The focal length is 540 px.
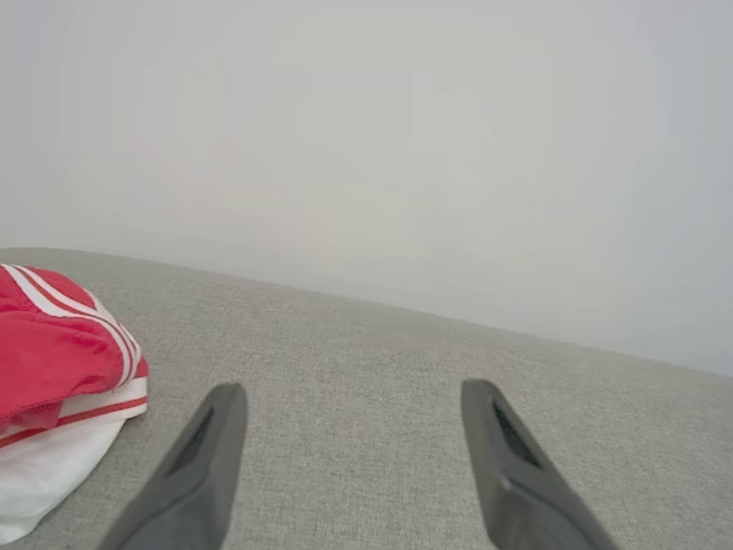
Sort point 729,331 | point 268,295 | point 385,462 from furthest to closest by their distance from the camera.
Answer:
point 729,331
point 268,295
point 385,462

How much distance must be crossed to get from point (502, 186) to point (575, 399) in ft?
0.987

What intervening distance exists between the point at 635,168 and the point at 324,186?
0.321 metres

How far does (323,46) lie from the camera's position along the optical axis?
49.6 centimetres

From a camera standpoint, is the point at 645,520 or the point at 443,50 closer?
the point at 645,520

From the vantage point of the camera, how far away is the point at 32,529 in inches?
8.08

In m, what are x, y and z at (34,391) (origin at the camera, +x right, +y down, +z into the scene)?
(-0.117, 0.041, 0.186)

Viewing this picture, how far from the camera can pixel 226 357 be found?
12.32 inches

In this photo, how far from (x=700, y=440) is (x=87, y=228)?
23.04 inches

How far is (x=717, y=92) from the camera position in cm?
52.4

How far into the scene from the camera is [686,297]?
642 millimetres

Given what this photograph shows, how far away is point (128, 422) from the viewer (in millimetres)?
258

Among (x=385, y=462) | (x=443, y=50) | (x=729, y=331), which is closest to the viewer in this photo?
(x=385, y=462)

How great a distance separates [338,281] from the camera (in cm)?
61.5

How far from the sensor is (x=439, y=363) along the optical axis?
1.097 ft

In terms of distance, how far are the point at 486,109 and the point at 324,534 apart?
42.9cm

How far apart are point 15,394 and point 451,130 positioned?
1.472 ft

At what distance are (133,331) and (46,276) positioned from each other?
0.089m

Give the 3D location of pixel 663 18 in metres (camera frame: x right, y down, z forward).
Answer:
(0.266, -0.231, 0.490)

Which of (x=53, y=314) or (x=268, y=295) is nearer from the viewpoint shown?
(x=53, y=314)

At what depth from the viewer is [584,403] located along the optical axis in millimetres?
316

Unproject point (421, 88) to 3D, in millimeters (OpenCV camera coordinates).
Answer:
(52, -175, 517)
